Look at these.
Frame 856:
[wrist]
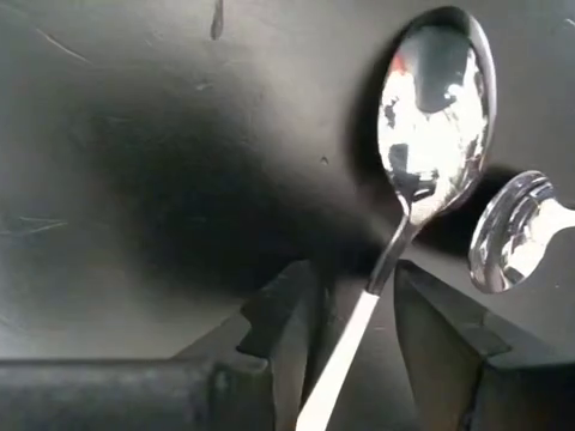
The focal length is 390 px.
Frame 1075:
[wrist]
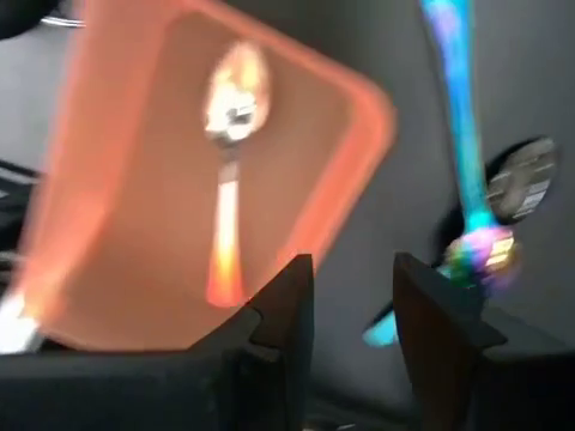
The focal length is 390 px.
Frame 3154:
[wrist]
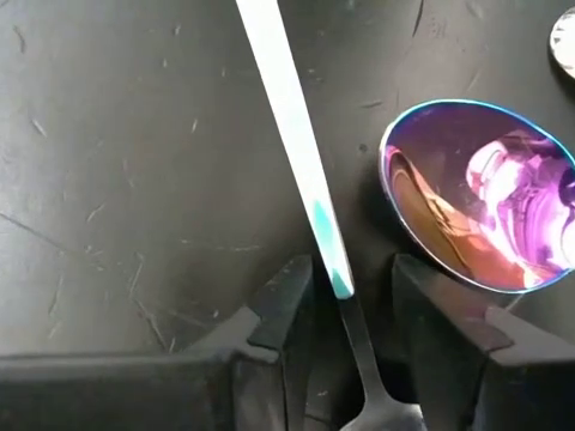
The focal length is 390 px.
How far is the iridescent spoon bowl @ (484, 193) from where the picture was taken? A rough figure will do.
9 cm
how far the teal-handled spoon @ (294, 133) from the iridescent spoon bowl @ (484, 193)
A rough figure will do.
5 cm
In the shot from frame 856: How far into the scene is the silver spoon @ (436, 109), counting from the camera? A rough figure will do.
8 cm
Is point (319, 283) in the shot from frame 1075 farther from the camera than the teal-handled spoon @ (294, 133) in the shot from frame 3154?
Yes
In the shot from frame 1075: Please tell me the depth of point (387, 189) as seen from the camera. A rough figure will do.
23 cm
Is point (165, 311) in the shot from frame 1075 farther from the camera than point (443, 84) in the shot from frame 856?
Yes
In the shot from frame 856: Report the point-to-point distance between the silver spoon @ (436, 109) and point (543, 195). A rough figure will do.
4 cm
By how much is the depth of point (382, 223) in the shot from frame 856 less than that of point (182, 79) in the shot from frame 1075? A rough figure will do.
12 cm
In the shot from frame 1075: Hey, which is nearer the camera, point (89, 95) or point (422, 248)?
Point (89, 95)
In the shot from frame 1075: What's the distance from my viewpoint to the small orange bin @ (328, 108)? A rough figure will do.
22 cm
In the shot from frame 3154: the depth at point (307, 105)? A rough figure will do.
10 cm
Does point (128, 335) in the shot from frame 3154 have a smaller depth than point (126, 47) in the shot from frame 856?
No
